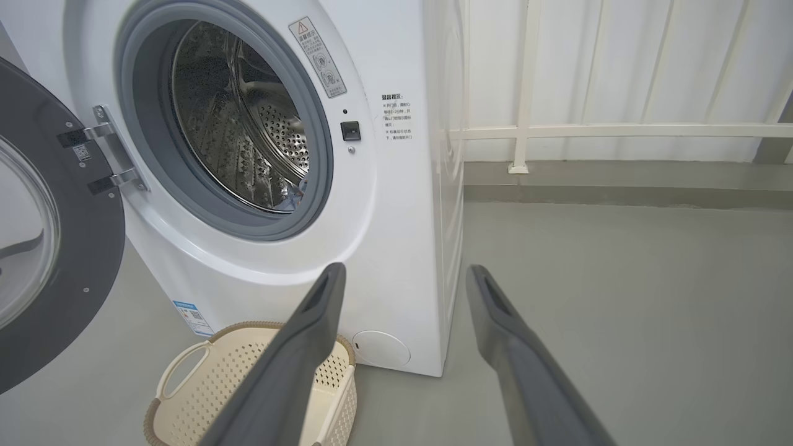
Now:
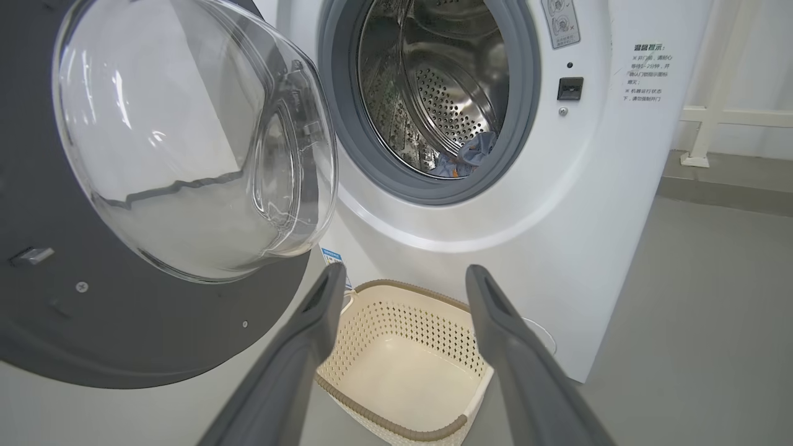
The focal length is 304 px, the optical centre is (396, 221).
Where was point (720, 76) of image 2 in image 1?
[523, 99]
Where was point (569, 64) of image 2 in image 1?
[344, 111]
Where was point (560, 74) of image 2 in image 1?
[340, 119]
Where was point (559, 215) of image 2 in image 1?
[370, 236]
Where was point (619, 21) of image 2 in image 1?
[366, 76]
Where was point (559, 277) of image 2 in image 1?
[387, 289]
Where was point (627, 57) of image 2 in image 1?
[379, 105]
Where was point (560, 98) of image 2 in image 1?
[346, 139]
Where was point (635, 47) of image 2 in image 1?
[382, 97]
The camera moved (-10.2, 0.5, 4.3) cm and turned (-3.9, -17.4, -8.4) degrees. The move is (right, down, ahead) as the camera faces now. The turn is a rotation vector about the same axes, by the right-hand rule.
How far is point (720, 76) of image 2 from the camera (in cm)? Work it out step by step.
In image 1: (523, 99)
Lens distortion: too large to triangulate
Estimated depth ~ 75.5 cm
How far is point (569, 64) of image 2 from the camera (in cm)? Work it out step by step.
In image 1: (344, 111)
Lens distortion: small
Without the rotation = (344, 111) rotated by (3.9, 17.4, 8.4) degrees = (455, 87)
Shift in x = 455 - 569 = -114 px
Pixels from centre = 455 - 396 = 59 px
Depth = (focal length * move right - pixels from centre * move ahead) / shift = (304 * (-10.2) - 59 * 4.3) / (-114) = (-3100.8 - 253.7) / (-114) = -3354.5 / (-114) = 29.4 cm
